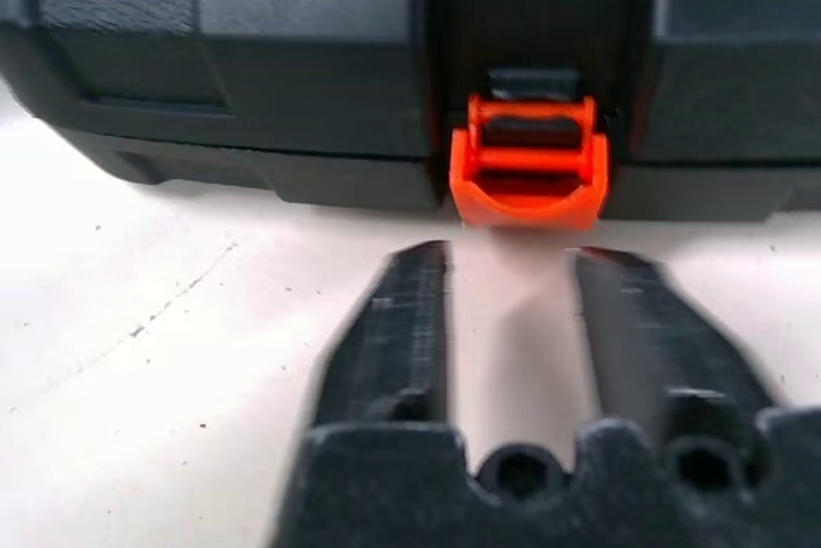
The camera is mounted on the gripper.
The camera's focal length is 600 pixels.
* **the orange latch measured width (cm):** 3
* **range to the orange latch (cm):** 11
